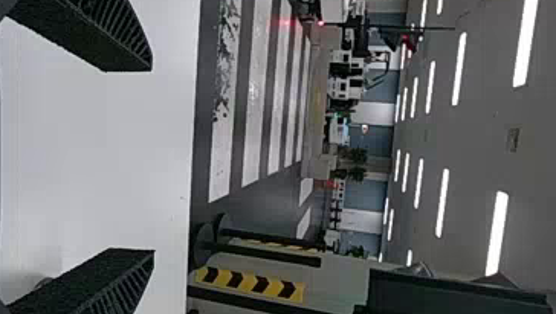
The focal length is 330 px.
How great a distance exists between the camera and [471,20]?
5.494 meters

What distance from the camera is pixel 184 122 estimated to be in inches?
23.31

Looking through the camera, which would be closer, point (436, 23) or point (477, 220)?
point (477, 220)

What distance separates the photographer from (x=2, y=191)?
302 millimetres

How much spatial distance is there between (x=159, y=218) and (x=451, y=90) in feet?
22.312

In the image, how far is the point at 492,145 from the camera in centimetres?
409.1

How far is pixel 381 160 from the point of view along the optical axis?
41.967 ft

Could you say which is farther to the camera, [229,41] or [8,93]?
[229,41]

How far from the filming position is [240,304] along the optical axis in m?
1.506

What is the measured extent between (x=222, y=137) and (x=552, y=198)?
278.5cm

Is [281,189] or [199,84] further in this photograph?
[281,189]

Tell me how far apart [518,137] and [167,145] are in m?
3.948

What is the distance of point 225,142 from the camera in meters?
2.734

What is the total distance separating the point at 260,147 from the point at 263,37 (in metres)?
1.163

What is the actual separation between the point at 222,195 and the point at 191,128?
220.8cm

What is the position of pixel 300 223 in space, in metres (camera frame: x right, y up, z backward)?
(0.481, -1.455, -7.254)

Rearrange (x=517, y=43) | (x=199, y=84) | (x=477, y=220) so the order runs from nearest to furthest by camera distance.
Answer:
(x=199, y=84) → (x=517, y=43) → (x=477, y=220)

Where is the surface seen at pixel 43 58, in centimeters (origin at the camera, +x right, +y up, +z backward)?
(-23.0, 9.7, -32.2)

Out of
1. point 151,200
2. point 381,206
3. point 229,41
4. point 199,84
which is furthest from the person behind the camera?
point 381,206

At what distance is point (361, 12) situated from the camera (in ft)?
28.548

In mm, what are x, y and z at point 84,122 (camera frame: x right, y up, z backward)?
(-221, 39, -376)

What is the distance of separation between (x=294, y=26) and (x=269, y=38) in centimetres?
129.1

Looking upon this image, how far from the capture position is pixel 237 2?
105.42 inches
